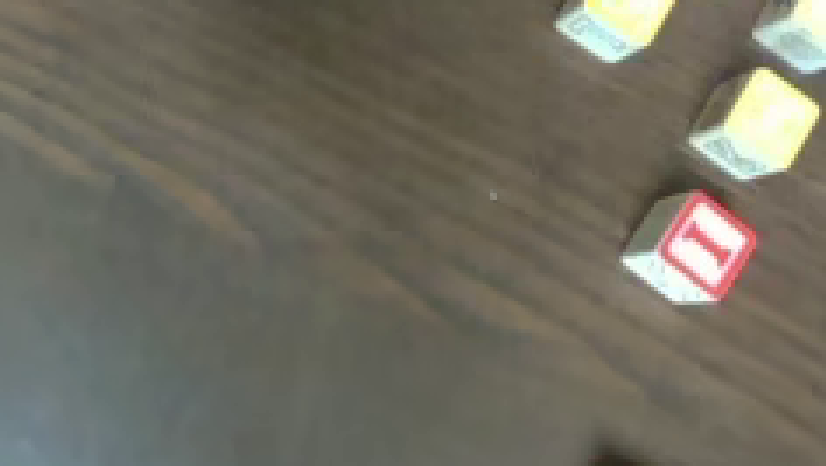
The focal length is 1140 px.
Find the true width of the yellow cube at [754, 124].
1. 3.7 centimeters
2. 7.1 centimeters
1.

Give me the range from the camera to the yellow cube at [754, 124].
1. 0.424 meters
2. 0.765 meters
1.

